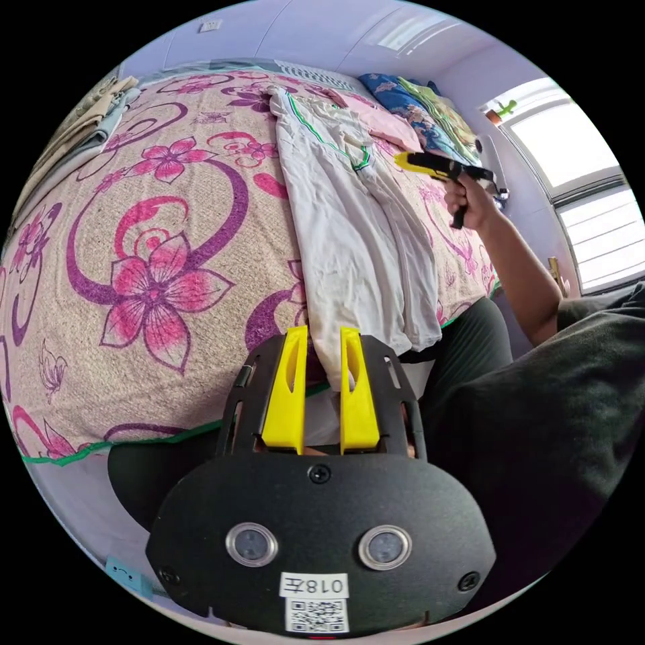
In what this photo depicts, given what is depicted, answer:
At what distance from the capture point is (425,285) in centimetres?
34.9

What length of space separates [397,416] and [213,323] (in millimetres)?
193

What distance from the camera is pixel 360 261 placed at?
0.919ft

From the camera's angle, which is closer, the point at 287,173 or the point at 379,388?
the point at 379,388

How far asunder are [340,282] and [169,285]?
219mm

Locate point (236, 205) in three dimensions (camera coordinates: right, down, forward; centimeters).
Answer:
(-12.2, -17.2, 21.2)

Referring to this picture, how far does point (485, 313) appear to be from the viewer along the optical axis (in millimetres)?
475

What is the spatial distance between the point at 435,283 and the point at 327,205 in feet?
0.95

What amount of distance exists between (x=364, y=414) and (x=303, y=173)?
379mm

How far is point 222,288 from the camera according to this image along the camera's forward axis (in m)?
0.19

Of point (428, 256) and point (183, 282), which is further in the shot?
point (428, 256)

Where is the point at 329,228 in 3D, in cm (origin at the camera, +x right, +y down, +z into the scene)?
(0.7, -15.5, 26.8)

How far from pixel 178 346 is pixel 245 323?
0.263ft

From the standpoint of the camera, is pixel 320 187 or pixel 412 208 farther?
pixel 412 208

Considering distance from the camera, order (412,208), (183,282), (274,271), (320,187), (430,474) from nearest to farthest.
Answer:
(430,474) < (183,282) < (274,271) < (320,187) < (412,208)

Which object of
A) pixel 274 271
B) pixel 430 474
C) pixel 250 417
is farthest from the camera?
pixel 274 271

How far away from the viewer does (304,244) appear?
0.24 meters

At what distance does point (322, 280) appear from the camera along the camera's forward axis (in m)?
0.25

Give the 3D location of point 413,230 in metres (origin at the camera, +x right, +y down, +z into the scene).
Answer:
(0.197, -0.219, 0.361)

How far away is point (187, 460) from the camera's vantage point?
0.561 feet

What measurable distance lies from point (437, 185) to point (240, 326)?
0.89 m

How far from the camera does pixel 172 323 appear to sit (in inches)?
6.34

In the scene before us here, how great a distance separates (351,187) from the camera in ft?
1.03
